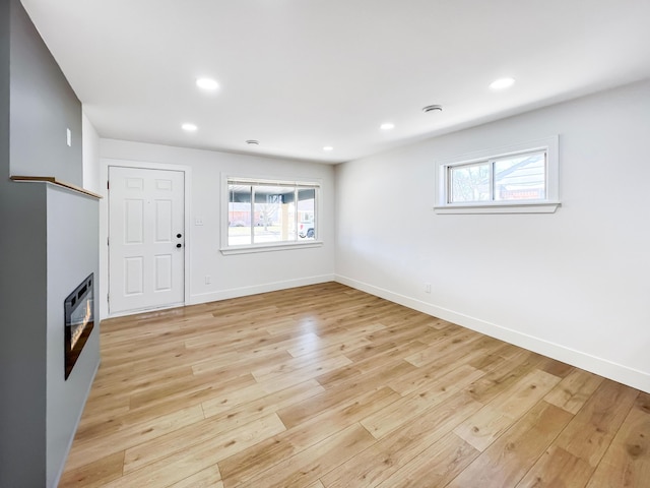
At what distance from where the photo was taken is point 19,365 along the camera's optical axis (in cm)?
127

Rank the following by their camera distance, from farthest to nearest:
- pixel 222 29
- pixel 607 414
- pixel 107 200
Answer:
pixel 107 200 → pixel 607 414 → pixel 222 29

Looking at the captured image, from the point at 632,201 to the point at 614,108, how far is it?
2.49 ft

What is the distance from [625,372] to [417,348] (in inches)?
62.4

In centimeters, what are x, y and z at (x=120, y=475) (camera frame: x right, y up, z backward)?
(-105, -119, -149)

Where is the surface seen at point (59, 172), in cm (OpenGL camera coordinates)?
(-188, 51, -205)

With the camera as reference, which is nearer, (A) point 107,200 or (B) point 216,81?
(B) point 216,81

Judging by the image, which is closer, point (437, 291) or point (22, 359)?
point (22, 359)

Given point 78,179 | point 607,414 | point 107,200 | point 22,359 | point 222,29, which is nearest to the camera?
point 22,359

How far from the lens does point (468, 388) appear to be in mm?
2254

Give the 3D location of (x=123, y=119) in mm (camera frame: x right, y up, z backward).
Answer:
(-2108, 1301, -3021)

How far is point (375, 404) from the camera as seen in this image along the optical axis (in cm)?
207

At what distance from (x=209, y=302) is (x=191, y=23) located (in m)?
3.69

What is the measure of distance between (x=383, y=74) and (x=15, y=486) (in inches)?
120

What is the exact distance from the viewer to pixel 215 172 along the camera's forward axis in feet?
14.5

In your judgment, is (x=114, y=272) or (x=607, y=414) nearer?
(x=607, y=414)

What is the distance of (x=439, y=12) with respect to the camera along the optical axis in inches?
58.2

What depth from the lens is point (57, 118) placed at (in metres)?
2.03

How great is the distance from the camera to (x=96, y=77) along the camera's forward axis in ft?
7.13

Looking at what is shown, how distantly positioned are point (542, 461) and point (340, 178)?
4708 millimetres

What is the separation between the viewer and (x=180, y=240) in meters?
4.21

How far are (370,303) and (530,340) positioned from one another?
6.71ft

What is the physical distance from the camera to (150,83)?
2.26 metres
